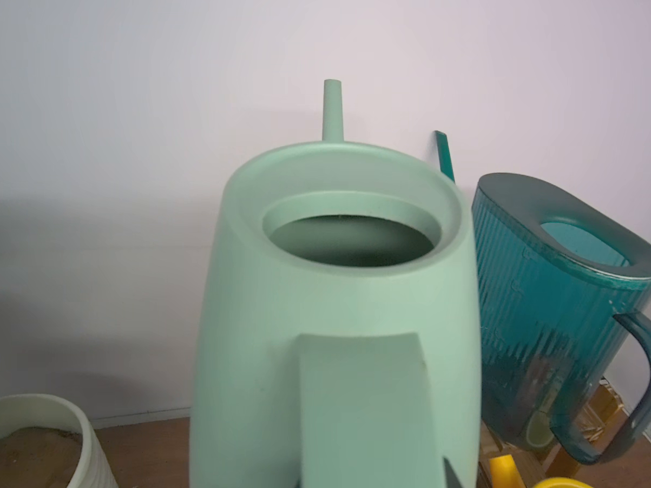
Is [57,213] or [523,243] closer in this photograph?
[523,243]

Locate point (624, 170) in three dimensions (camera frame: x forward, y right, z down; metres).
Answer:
(0.510, 0.466, -0.107)

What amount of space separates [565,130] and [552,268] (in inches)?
12.96

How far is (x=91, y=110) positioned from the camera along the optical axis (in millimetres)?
382

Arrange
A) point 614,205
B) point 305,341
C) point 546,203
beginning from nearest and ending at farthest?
point 305,341
point 546,203
point 614,205

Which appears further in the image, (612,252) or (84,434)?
(84,434)

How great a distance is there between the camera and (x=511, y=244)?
0.25 metres

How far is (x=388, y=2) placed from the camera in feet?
1.18

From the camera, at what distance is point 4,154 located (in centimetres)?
39.6

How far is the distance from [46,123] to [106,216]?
0.10m

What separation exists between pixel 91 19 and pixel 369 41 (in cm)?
24.4

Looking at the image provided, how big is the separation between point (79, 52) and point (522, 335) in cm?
43.5

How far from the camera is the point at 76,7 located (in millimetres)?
340

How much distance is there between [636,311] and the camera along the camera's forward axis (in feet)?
0.71

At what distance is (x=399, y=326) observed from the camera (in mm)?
84

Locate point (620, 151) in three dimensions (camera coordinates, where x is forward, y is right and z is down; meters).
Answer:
(0.490, 0.443, -0.129)

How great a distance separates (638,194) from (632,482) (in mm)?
474

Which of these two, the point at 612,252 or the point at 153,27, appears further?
the point at 153,27

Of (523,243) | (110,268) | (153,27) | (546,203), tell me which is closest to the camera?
(523,243)

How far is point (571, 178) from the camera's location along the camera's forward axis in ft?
1.64

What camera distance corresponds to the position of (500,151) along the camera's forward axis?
457 millimetres

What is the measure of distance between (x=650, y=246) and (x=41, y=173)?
0.55m

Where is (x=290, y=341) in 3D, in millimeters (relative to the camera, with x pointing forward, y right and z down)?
(87, -7, 22)
